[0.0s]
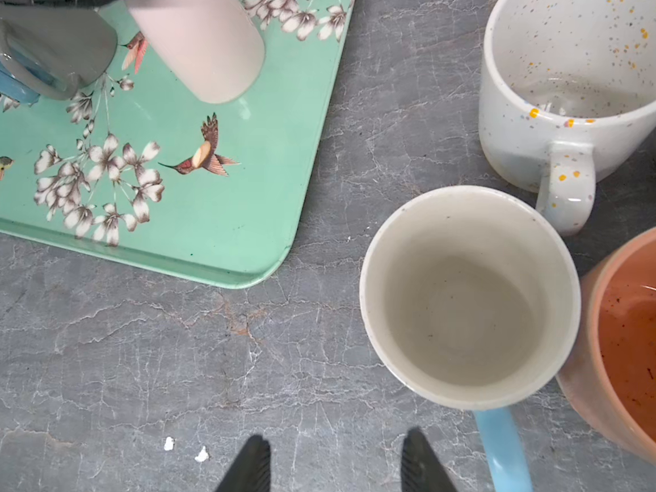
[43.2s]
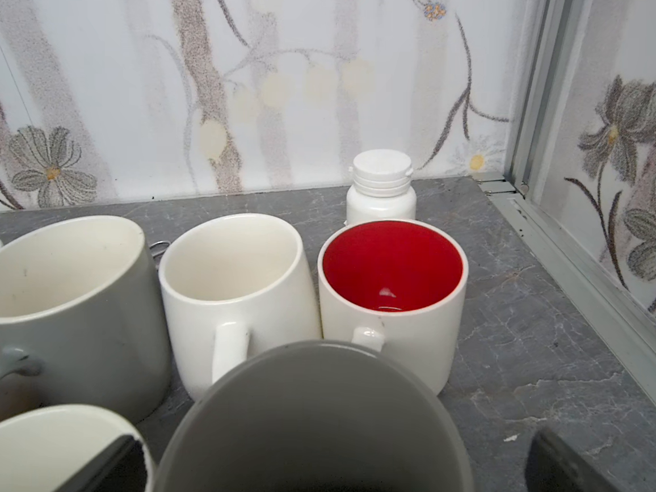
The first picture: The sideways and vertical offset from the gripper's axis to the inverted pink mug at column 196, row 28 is 96 millimeters left and 89 millimeters up.
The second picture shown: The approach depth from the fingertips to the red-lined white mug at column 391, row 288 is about 158 millimeters.
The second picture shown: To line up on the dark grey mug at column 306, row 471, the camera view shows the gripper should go down.
